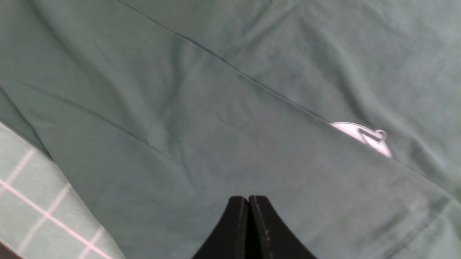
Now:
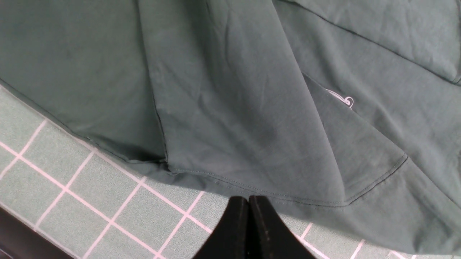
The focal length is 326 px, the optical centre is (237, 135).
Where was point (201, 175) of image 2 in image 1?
hidden
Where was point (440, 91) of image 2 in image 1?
out of view
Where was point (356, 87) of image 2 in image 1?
[387, 119]
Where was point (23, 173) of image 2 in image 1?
[54, 232]
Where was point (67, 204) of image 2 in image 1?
out of view
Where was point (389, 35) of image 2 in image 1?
[417, 61]
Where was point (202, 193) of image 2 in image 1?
hidden
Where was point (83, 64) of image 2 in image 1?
[107, 121]
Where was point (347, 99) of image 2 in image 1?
[378, 132]
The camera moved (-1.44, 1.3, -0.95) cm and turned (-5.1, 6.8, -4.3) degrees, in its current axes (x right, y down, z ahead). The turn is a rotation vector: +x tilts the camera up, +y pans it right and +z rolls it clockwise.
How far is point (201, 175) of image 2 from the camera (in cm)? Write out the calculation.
Match in image 1: hidden, so can't triangulate
Depth by eye ≈ 27.9 cm
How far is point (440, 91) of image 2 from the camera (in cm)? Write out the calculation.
Match in image 1: out of view, so can't triangulate
Depth by eye ≈ 31.9 cm
